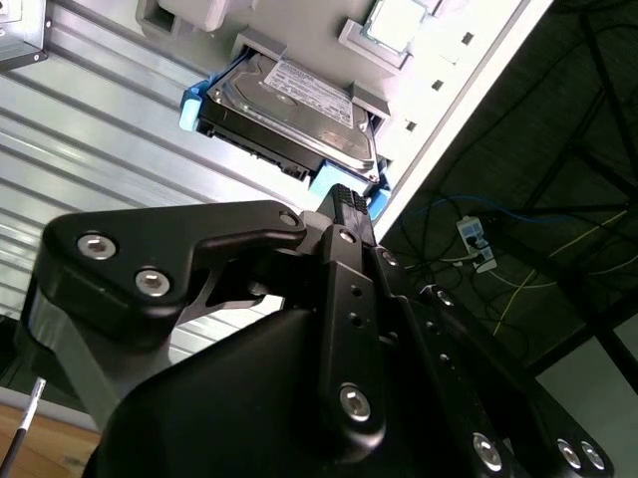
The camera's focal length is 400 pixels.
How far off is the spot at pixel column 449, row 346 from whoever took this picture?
9.1 cm.
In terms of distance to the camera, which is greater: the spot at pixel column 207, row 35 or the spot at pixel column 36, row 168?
The spot at pixel column 36, row 168.
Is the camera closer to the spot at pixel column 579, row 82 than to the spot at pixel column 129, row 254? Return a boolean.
False
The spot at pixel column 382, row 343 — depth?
9.6 cm.
